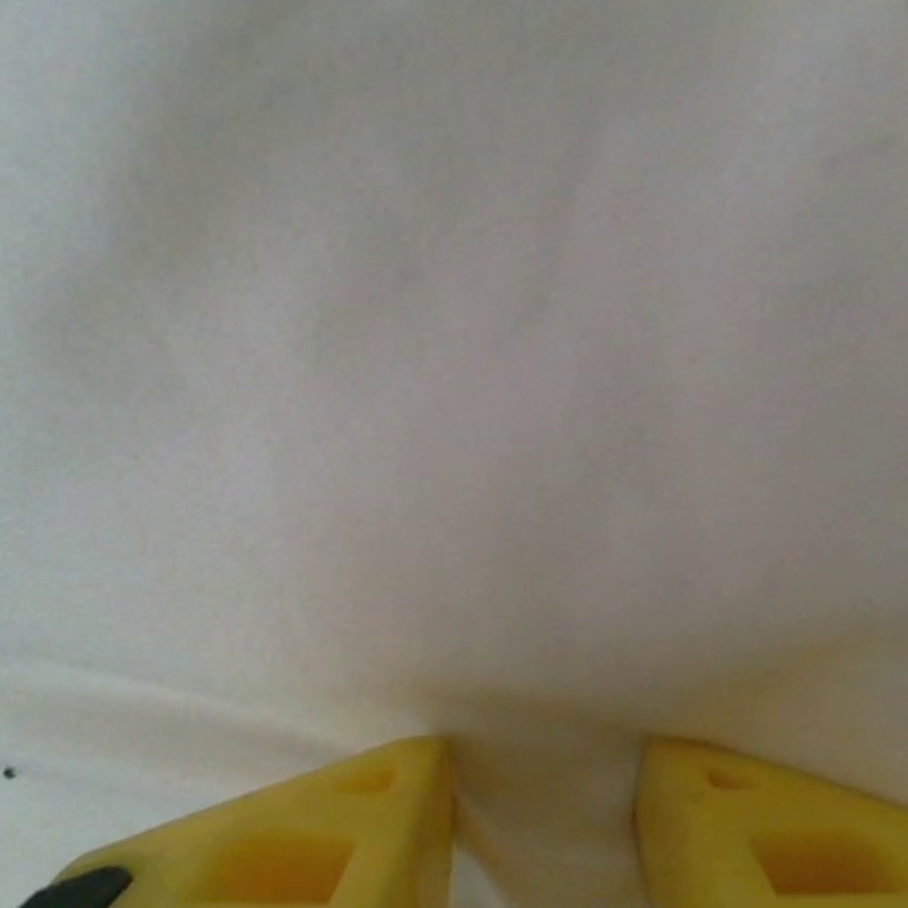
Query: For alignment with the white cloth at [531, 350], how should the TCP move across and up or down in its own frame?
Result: left 0.2 centimeters; up 4.3 centimeters
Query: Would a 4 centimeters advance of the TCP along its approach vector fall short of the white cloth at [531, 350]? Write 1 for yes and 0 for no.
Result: 0
